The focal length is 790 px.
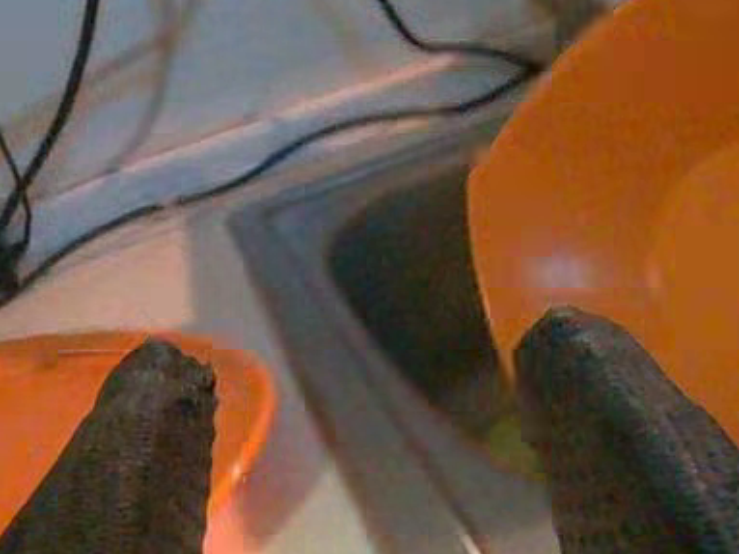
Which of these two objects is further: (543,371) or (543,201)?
(543,201)

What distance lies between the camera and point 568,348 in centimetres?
9.2

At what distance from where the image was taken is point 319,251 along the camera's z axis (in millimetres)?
413

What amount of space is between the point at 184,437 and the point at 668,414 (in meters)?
0.049

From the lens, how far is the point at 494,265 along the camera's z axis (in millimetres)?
331

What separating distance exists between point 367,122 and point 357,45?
0.169ft

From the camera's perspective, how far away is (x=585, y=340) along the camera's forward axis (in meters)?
0.091

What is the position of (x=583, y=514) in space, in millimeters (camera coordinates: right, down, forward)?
(23, 25, 84)

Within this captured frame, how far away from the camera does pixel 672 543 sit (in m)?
0.065

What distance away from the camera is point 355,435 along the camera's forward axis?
0.797ft

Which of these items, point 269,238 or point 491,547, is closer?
point 491,547

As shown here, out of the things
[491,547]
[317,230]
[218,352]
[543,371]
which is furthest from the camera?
[317,230]

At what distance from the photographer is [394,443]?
0.235m

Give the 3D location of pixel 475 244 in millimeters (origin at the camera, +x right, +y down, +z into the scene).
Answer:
(44, -13, 332)

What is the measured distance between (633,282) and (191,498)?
10.16 inches

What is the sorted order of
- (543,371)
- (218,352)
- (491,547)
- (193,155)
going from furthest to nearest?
1. (193,155)
2. (218,352)
3. (491,547)
4. (543,371)

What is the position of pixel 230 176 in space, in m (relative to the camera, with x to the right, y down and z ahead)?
(-0.095, -0.068, 0.536)

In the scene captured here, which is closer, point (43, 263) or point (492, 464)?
point (492, 464)

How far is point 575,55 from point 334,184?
0.221 metres

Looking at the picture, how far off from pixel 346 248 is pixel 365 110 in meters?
0.154

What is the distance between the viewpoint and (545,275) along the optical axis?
32.5cm

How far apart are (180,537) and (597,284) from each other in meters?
0.265

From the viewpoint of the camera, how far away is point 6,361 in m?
0.347
